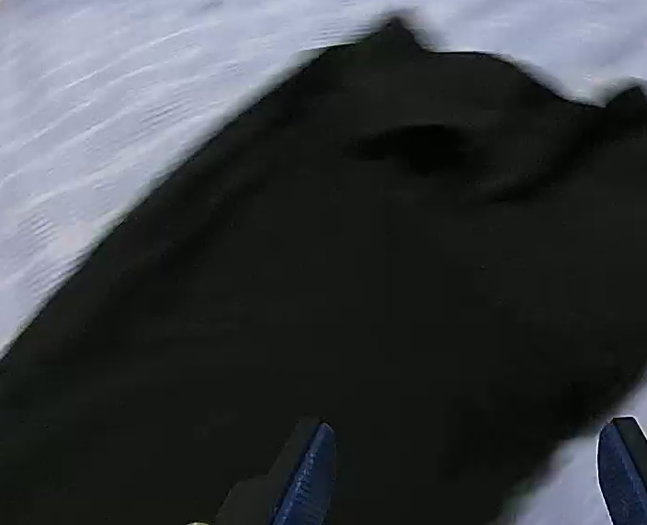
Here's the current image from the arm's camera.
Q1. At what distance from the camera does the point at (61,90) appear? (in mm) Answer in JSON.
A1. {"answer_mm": 481}

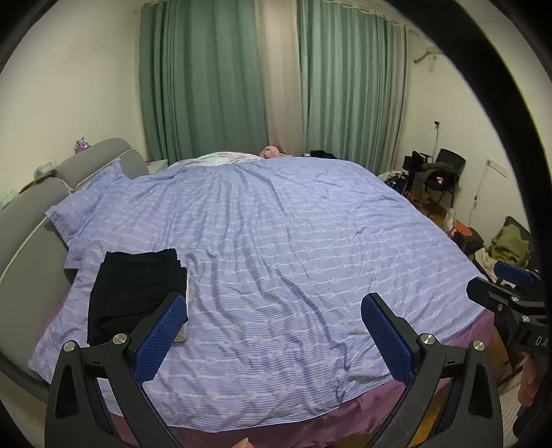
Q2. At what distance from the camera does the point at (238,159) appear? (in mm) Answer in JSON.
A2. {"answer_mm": 1781}

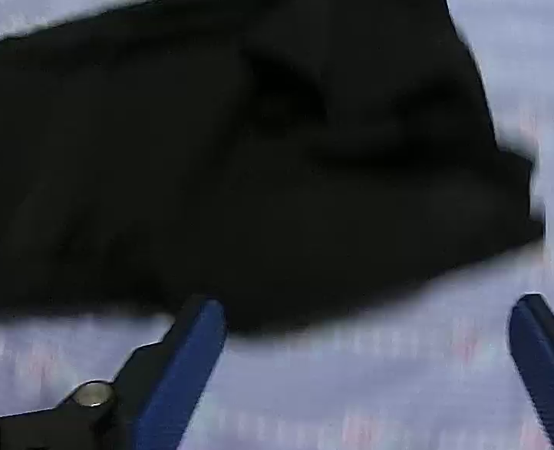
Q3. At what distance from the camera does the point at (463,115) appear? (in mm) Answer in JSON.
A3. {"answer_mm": 283}

